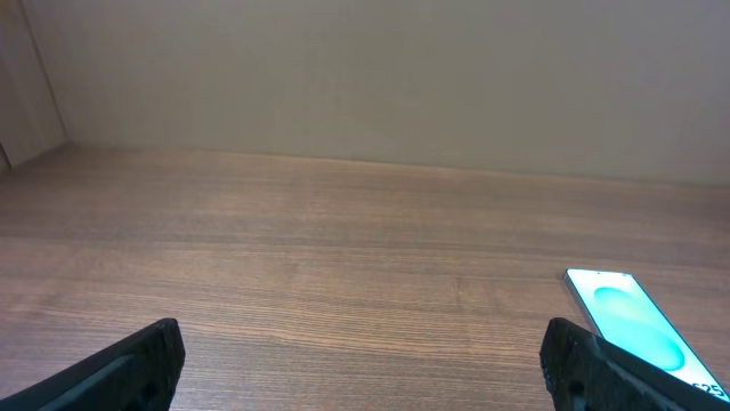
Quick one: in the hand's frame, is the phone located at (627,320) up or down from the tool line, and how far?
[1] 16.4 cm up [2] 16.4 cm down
2
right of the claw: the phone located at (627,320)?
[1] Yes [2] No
1
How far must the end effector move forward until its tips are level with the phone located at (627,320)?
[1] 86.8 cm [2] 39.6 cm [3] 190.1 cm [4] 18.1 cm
4
